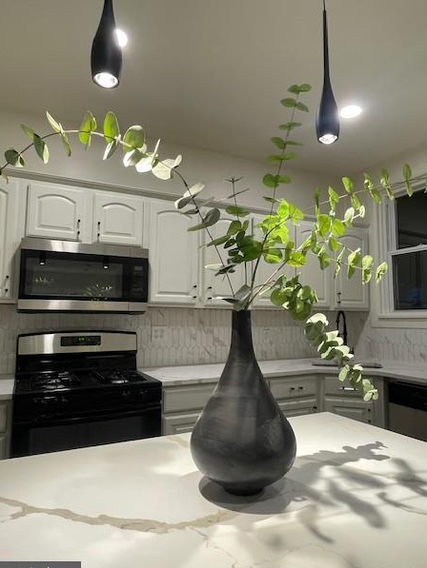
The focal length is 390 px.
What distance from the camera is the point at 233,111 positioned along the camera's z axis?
2.73 meters

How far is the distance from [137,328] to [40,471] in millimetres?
2077

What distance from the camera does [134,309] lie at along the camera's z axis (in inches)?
101

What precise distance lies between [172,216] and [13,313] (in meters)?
1.29

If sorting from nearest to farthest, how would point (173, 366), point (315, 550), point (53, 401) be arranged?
1. point (315, 550)
2. point (53, 401)
3. point (173, 366)

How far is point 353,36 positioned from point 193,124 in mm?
1233

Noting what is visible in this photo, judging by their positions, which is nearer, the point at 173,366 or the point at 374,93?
the point at 374,93

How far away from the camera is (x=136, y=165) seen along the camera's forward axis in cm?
72

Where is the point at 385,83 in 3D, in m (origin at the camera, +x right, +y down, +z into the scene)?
(1.06, -1.23, 2.41)

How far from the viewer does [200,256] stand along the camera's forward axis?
293 centimetres

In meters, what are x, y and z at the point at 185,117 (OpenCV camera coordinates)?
(-0.20, -1.20, 2.80)

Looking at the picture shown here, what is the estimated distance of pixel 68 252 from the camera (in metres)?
2.42

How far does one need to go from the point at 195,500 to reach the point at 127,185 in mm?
2596

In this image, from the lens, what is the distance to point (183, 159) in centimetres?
318

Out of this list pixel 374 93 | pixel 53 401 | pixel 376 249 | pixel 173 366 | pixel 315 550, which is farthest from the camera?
pixel 376 249

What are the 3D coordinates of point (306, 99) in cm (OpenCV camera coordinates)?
(61, -120, 255)

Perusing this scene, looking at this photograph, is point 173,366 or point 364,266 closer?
point 364,266

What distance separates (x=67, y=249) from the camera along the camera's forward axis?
242 cm

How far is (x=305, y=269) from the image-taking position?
3.38 meters

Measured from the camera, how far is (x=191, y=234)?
115 inches

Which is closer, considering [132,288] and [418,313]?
[132,288]

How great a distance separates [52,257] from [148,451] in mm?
1659

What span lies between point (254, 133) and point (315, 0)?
124 cm
